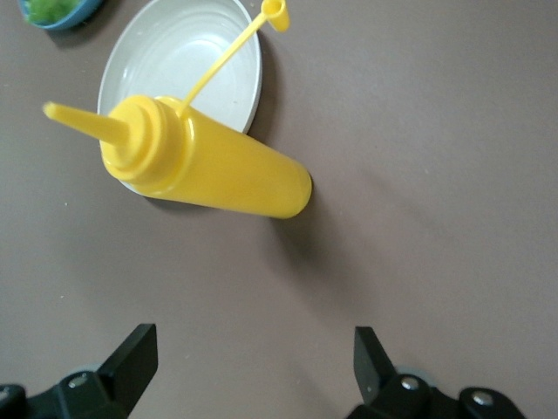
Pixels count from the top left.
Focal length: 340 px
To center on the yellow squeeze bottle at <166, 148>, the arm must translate left.
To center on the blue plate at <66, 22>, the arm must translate left.
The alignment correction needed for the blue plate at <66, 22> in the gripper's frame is 24.4 centimeters left and 25.6 centimeters up.
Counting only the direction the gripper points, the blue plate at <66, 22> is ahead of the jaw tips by 27.1 centimeters.
